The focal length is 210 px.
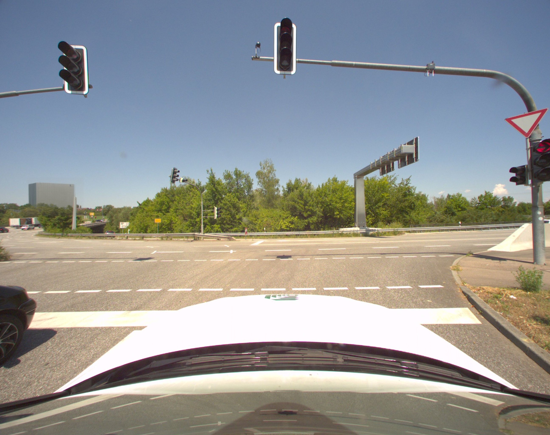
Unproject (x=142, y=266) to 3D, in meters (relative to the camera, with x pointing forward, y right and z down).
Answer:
(7.47, -4.95, 1.80)

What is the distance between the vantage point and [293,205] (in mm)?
26824

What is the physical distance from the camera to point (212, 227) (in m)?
31.1

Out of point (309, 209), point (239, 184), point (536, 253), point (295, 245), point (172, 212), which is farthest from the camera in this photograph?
point (172, 212)

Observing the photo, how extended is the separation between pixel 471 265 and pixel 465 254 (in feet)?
7.34

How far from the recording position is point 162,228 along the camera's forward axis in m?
36.4

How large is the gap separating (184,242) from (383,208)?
26785 mm

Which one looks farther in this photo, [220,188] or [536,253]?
[220,188]

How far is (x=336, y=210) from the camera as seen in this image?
87.5 ft

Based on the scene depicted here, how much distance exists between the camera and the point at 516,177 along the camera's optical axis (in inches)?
244

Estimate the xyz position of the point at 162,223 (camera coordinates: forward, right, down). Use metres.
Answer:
(35.83, -20.35, 1.17)

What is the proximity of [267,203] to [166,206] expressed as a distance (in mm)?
20064

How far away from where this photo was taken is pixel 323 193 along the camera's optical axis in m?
27.2

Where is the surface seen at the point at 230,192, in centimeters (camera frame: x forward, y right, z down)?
(3586, -848, -403)

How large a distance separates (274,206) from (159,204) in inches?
906

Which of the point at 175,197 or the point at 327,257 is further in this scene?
the point at 175,197

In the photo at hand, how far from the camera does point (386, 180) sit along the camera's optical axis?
31.3m

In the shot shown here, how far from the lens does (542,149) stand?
5.71 meters

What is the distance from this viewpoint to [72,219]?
4317 centimetres

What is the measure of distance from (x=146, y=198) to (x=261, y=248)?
209 feet

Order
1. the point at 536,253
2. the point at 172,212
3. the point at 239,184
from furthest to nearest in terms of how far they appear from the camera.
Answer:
the point at 172,212 → the point at 239,184 → the point at 536,253

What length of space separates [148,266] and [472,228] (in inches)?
1396

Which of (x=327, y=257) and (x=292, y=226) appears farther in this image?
(x=292, y=226)
